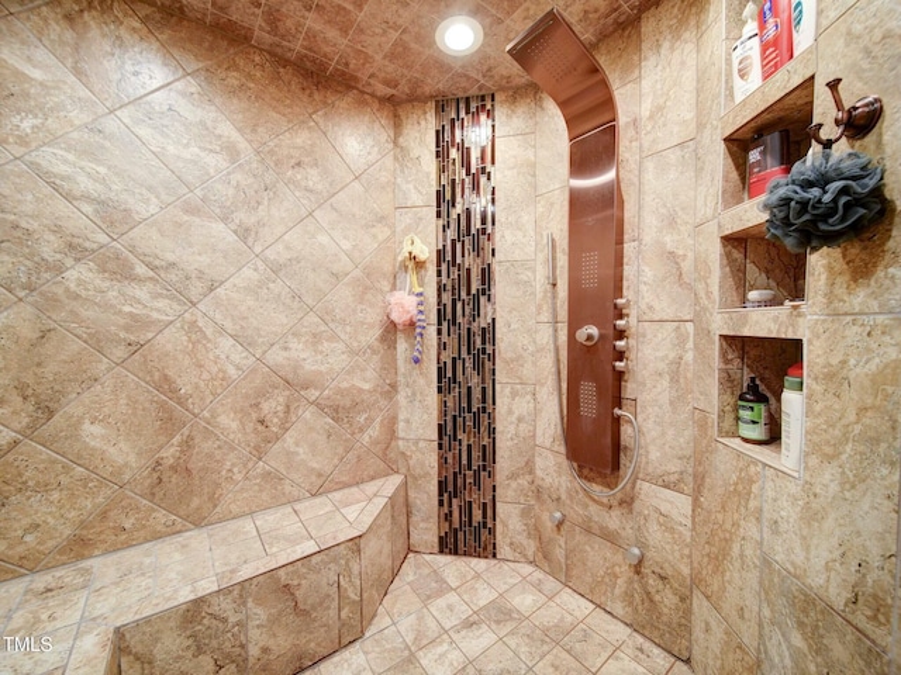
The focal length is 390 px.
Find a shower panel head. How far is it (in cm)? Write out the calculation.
Pixel: (587, 236)
Edges: (553, 9), (604, 473)
Size in pixels = √((604 − 553)² + (473 − 9)²) = 467 px
Real size ≈ 156.6 cm
Depth = focal length × real size / size in pixels = 390 × 156.6 / 467 = 130.8 cm
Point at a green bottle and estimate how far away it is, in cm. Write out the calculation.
Pixel: (753, 414)
Edges: (752, 377), (755, 442)
Size in pixels = √((755 − 752)² + (442 − 377)²) = 65 px
Real size ≈ 16.9 cm
Depth = focal length × real size / size in pixels = 390 × 16.9 / 65 = 101.4 cm
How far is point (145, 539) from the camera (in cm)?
126.7
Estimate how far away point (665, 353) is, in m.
1.225
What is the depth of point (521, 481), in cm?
164.5
